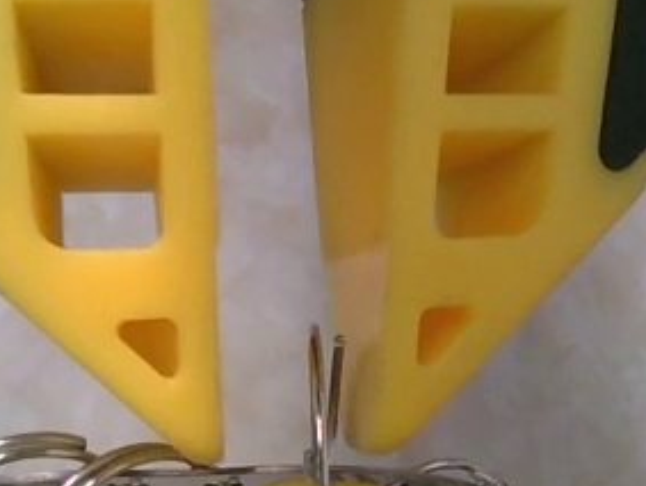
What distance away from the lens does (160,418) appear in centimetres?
8.1

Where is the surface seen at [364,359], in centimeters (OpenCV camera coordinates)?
(0.4, 1.1, 9.0)

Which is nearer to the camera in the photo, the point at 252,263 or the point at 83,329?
the point at 83,329

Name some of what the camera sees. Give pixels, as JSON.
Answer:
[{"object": "small metal ring", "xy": [325, 375]}]

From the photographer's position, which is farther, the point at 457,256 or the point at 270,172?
the point at 270,172

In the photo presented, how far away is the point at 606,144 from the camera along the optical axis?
8.3cm

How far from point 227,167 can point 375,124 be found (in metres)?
0.27

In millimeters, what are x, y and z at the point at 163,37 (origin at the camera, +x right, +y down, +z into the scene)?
(-13, -17, 72)

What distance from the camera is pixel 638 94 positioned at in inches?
3.23

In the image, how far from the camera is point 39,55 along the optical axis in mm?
79

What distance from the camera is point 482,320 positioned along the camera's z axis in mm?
85

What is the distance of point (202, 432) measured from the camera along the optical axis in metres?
0.08

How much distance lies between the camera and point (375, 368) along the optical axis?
8.6 cm

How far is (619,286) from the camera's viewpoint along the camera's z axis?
403 millimetres

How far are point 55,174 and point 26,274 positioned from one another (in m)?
0.01

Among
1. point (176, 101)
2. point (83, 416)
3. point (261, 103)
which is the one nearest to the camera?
point (176, 101)

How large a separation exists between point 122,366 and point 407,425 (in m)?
0.03

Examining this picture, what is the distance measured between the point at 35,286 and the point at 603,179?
52 mm
